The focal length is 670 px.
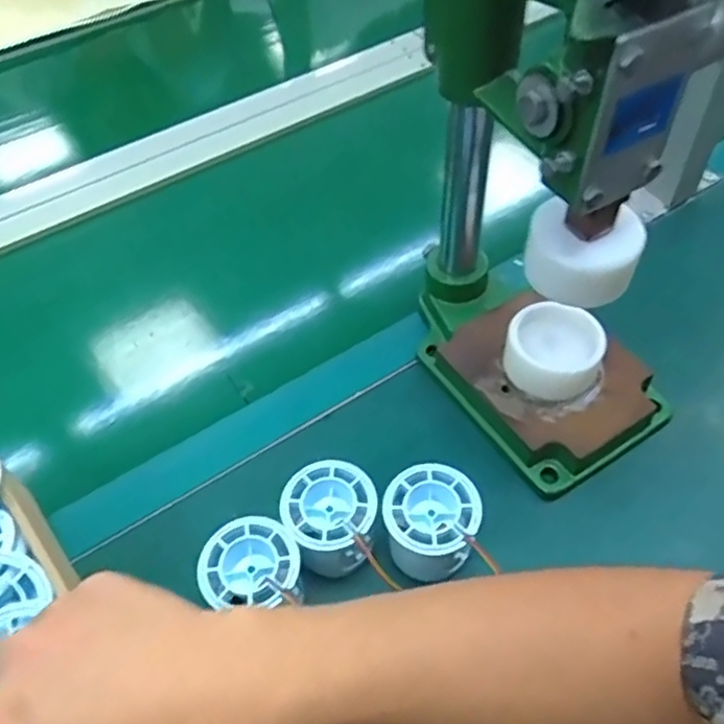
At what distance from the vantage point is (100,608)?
0.28m

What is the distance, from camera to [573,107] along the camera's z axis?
30.2cm

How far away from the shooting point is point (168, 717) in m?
0.25

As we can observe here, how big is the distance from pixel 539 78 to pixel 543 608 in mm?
233

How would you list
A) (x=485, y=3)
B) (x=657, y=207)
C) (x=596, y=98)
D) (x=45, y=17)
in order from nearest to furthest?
(x=596, y=98), (x=485, y=3), (x=657, y=207), (x=45, y=17)

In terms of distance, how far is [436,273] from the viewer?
514 mm

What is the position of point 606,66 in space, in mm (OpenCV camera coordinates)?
(101, -122, 277)

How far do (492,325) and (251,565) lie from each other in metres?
0.24

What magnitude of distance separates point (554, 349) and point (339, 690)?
10.88 inches

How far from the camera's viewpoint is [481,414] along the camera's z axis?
0.47m

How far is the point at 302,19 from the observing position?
1.15 meters

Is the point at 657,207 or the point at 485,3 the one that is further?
the point at 657,207

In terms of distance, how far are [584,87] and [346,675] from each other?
26.0 centimetres

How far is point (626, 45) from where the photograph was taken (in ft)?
0.87

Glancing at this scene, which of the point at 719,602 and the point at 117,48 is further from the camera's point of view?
the point at 117,48

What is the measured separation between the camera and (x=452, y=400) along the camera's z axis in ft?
1.63

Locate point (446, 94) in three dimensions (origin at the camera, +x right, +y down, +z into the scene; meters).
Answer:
(0.050, -0.158, 0.398)

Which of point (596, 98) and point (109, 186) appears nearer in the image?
point (596, 98)

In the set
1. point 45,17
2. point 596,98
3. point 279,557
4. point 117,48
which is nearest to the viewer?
point 596,98

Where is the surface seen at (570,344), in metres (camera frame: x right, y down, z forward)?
(0.141, -0.012, 0.455)

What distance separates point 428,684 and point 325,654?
42 millimetres

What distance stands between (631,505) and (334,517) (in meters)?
0.23

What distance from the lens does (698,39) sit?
0.930 ft
